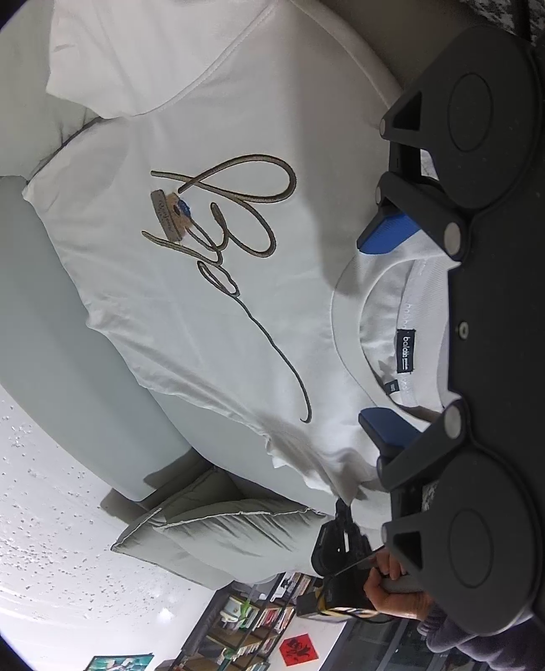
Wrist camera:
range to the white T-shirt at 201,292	26.1 cm
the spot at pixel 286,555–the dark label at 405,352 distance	81.4 cm
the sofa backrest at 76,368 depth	46.8 cm
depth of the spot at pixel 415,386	18.8 cm
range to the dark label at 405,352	17.4 cm
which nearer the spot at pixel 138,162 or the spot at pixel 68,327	The spot at pixel 138,162
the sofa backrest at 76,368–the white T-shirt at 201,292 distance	38.0 cm
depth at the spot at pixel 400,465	6.9 cm
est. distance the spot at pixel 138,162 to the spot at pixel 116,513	91.5 cm
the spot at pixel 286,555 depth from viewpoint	71.9 cm
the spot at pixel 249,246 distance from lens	19.2 cm
